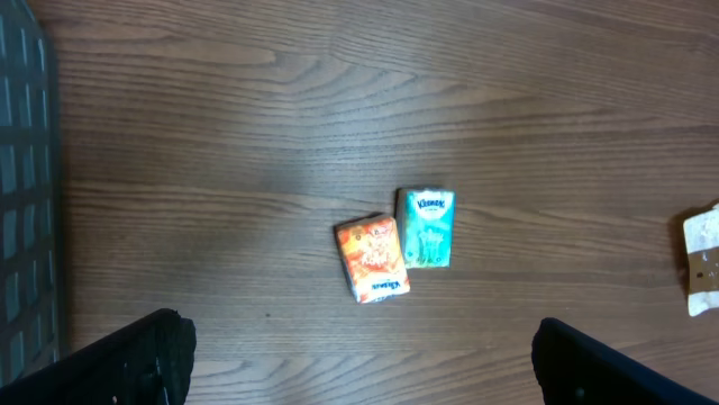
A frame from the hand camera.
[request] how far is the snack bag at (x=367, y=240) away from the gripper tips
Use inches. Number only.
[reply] 9.1
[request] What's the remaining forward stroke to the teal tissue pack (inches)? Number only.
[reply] 9.1
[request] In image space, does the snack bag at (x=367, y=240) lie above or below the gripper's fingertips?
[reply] above
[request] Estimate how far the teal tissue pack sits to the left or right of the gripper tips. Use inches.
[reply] 2.3 right
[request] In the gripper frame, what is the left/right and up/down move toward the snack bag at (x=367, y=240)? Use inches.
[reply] 0.2 right; 3.9 down
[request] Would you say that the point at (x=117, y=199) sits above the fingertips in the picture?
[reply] yes
